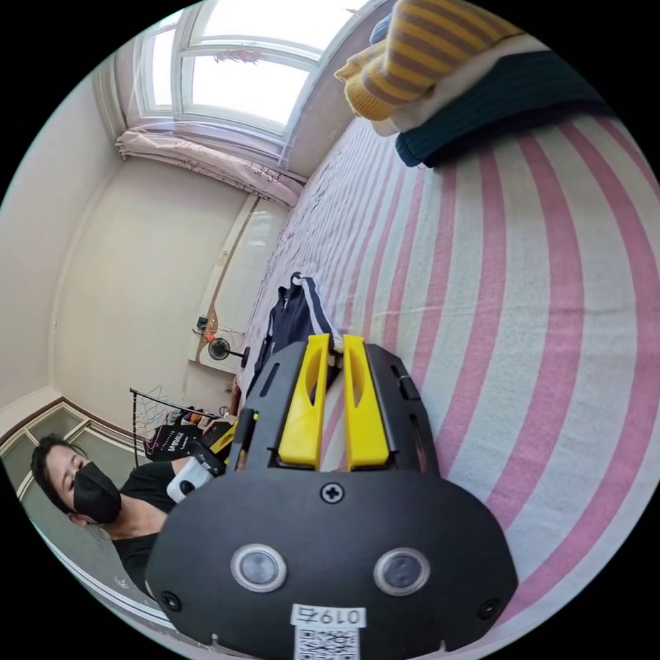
[request] Does the surface at (253, 321) appear closer to the camera than the surface at (264, 244) in this picture? Format: JSON
[reply] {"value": true}
[request] What's the depth of the surface at (204, 320) in this frame, in m? Format: JSON
[reply] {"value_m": 2.26}
[request] What's the z-distance of the surface at (179, 247) from the camera, in m? Format: JSON
[reply] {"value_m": 2.15}
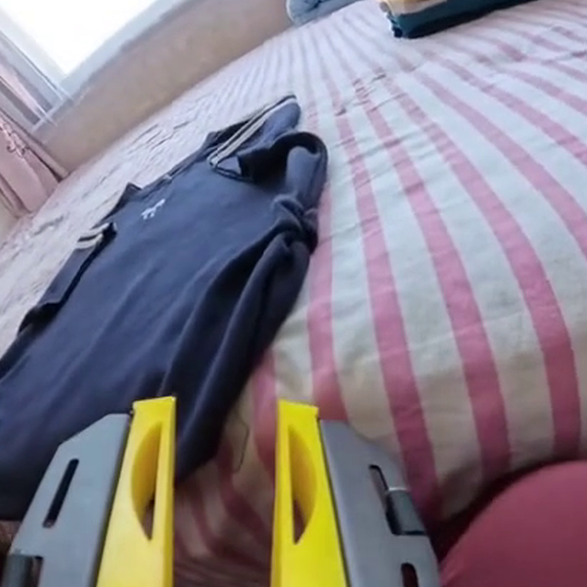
[request] Does the surface at (56, 216) appear closer to the camera than the surface at (533, 135) in this picture? Format: JSON
[reply] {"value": false}
[request] What's the depth of the surface at (52, 407) in this frame, in m? Format: JSON
[reply] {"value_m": 0.40}
[request] What's the z-distance of the surface at (521, 228) from the camera, in m? Format: JSON
[reply] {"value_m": 0.25}
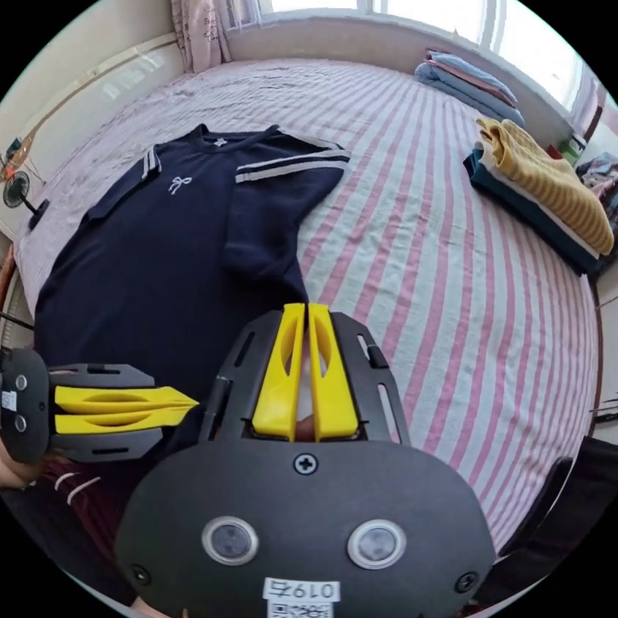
[request] What's the depth of the surface at (139, 316) in this frame, in m? Format: JSON
[reply] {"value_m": 0.24}
[request] What's the z-distance of the surface at (181, 313) from the camera, in m? Format: JSON
[reply] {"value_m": 0.25}
